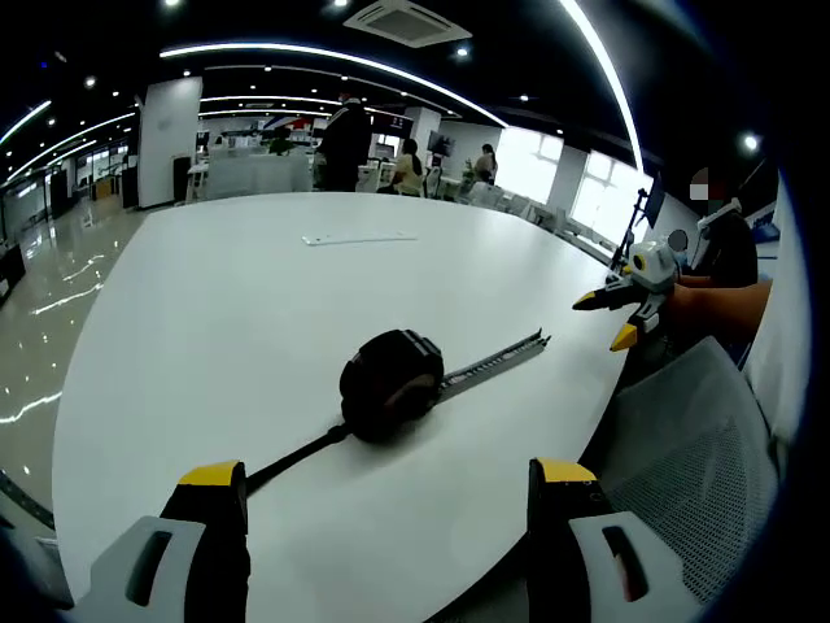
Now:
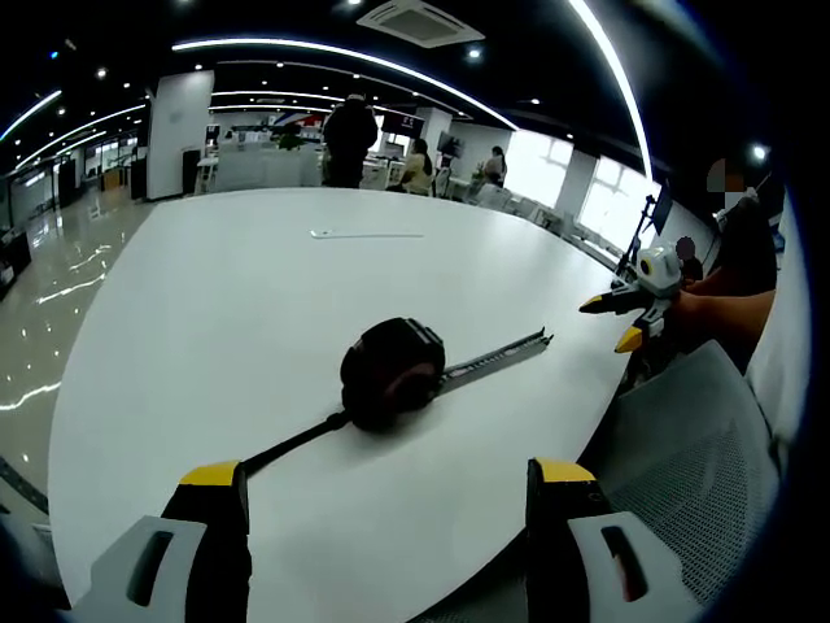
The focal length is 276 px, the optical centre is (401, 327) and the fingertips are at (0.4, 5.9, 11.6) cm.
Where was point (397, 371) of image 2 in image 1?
[397, 384]
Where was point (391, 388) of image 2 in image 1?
[391, 400]
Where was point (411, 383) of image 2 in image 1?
[411, 394]
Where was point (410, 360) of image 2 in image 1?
[410, 372]
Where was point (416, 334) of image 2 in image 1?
[415, 346]
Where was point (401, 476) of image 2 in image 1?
[404, 486]
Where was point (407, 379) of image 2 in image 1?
[408, 391]
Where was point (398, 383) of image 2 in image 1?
[399, 395]
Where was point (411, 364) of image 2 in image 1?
[411, 377]
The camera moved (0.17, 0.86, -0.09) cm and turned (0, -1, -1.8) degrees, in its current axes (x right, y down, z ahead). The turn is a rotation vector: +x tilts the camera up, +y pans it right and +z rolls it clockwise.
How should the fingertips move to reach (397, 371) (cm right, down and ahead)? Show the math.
In image 1: (397, 384)
Lens distortion: small
Corrected for the turn = (397, 384) rotated by (0, 1, 1.8) degrees = (400, 384)
Disparity in y = 384 - 371 = 13 px
Pixels from centre = 384 - 327 = 57 px
Depth = (focal length * move down - pixels from centre * move ahead) / disparity = (276 * 0.86 - 57 * (-0.09)) / 13 = (237.36 - (-5.13)) / 13 = 242.49 / 13 = 18.7 cm
Right of the camera = (x - centre x) * depth / focal length = (397 - 401) * 18.7 / 276 = -0.3 cm
Down from the camera = (y - centre y) * depth / focal length = (371 - 327) * 18.7 / 276 = 3.0 cm
Offset = (right, down, depth) - fingertips = (-0.3, 3.0, 18.7) - (0.4, 5.9, 11.6) = (-0.7, -2.9, 7.1) cm
Is that point where the fingertips would close? no
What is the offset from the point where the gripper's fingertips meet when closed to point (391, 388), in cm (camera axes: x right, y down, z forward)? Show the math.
In image 1: (391, 400)
Lens distortion: small
Corrected for the turn = (391, 400) rotated by (0, 1, 1.8) degrees = (394, 400)
Disparity in y = 400 - 388 = 12 px
Pixels from centre = 400 - 327 = 73 px
Depth = (focal length * move down - pixels from centre * move ahead) / disparity = (276 * 0.86 - 73 * (-0.09)) / 12 = (237.36 - (-6.57)) / 12 = 243.93 / 12 = 20.3 cm
Right of the camera = (x - centre x) * depth / focal length = (391 - 401) * 20.3 / 276 = -0.7 cm
Down from the camera = (y - centre y) * depth / focal length = (388 - 327) * 20.3 / 276 = 4.5 cm
Offset = (right, down, depth) - fingertips = (-0.7, 4.5, 20.3) - (0.4, 5.9, 11.6) = (-1.1, -1.4, 8.7) cm
Is that point where the fingertips would close? no
